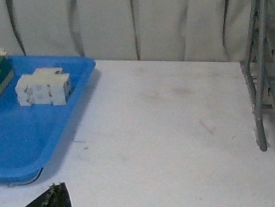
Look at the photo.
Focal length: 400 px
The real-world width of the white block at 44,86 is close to 80 mm.
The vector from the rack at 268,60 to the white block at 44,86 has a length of 332 mm.
